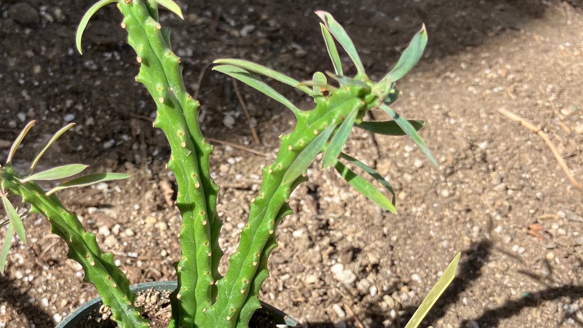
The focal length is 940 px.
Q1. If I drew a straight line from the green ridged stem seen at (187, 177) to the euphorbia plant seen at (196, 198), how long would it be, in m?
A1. about 0.007 m

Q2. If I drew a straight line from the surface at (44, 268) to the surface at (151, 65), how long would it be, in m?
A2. about 0.198 m

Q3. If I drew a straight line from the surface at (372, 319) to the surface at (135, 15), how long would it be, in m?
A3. about 0.237 m

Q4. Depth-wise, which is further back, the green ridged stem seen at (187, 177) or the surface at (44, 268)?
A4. the surface at (44, 268)

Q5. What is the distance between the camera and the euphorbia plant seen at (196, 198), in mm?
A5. about 286 mm

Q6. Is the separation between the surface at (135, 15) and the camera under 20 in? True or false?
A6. true

